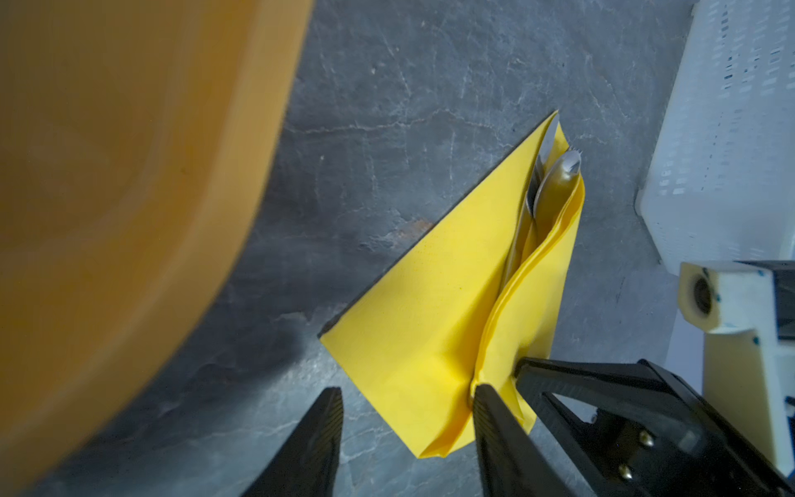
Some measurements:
Suppose you stand behind the camera facing the same way. Which shoulder, right or left, is the orange-yellow tray at pixel <128, 194> closer to?
=> Left
If someone blew on the orange-yellow tray at pixel <128, 194> from the side facing away from the middle of the photo, which way would it drift in the image, left or right?
=> Right
